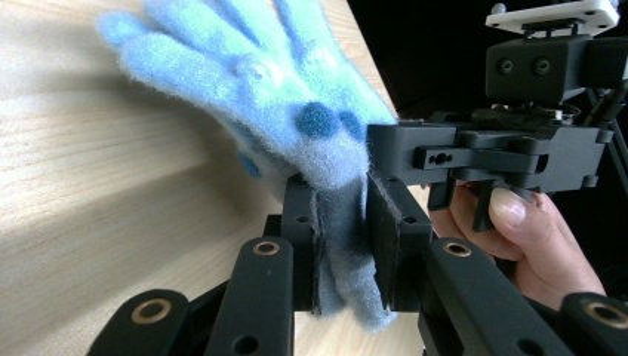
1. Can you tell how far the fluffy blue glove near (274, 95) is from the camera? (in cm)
9.1 centimeters.
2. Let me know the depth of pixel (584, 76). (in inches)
6.2 inches.
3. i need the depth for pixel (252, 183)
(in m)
0.156 meters.
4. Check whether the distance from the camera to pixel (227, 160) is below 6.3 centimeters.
No.
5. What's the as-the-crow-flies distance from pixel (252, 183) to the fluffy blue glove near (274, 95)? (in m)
0.072 meters.
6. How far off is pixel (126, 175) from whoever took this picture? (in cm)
10.7 centimeters.
